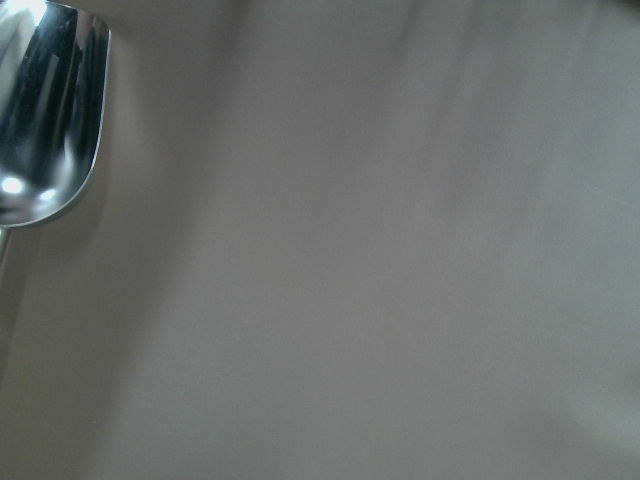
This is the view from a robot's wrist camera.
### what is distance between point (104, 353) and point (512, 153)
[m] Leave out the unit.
0.32

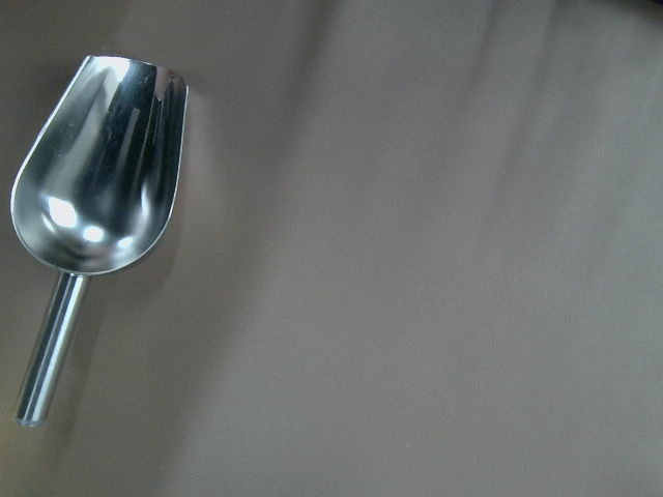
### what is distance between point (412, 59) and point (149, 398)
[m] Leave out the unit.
0.30

